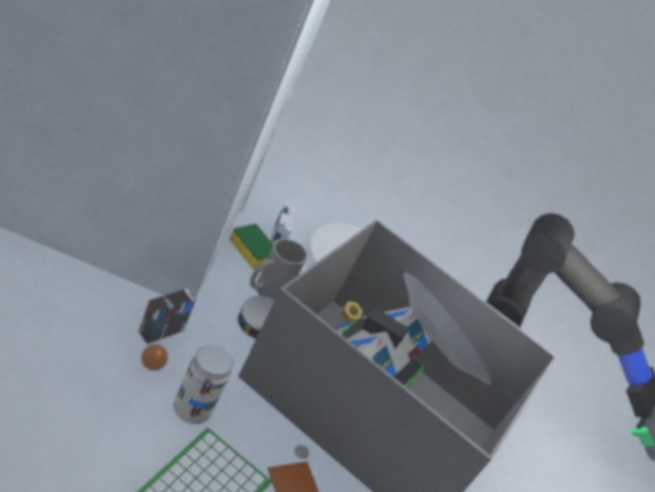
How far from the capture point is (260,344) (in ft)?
4.371

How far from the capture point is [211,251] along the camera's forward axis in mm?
1389

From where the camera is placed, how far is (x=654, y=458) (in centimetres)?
147.0

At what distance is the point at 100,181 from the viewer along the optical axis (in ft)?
4.399

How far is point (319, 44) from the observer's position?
241.0cm

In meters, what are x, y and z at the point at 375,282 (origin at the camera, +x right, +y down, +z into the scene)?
(0.091, 0.068, 1.537)

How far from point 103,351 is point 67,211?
247mm

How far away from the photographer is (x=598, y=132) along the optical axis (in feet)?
8.914

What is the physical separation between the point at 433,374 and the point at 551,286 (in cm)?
53.8

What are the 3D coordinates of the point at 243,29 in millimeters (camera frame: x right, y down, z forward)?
(-117, -300, 1135)

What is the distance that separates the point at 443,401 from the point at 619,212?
1.110m

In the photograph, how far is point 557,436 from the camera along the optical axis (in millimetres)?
1574

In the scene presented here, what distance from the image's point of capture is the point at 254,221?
5.597 ft

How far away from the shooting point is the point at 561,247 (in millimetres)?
1354

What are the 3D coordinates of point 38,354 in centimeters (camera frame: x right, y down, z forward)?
(-44.3, 16.6, 128.4)
